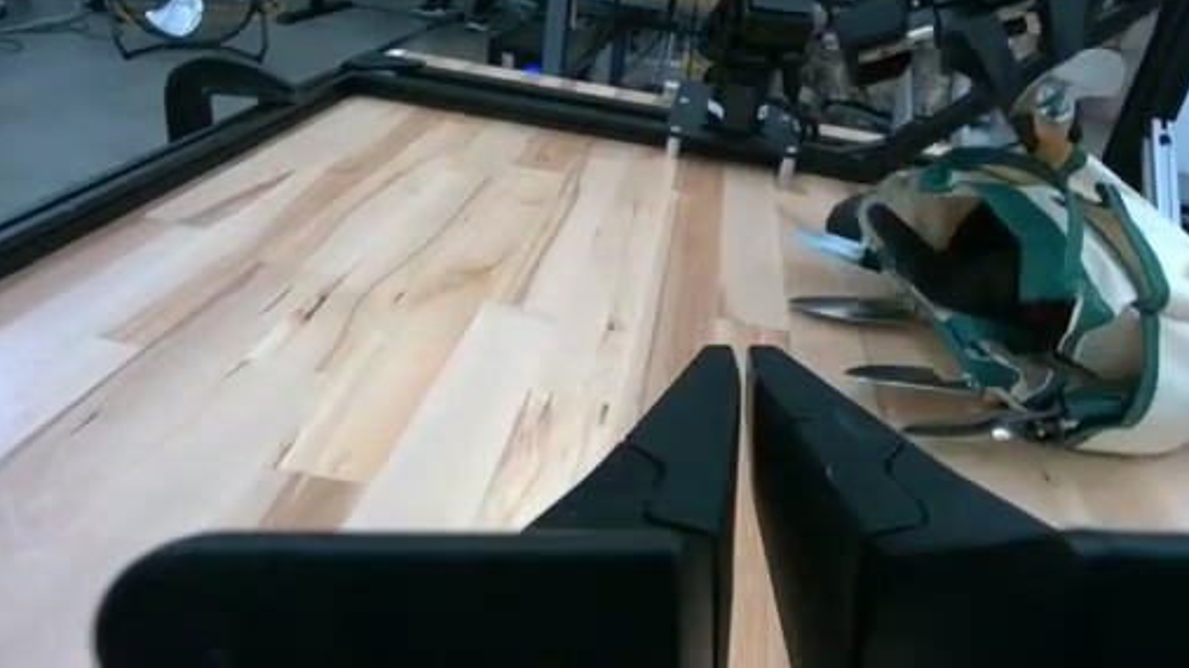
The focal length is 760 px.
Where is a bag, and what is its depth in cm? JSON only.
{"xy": [1101, 326], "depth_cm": 36.6}
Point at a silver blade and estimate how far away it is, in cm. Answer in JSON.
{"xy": [845, 308], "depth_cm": 51.3}
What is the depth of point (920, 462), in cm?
7.0
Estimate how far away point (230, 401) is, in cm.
34.4
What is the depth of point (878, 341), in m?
0.487
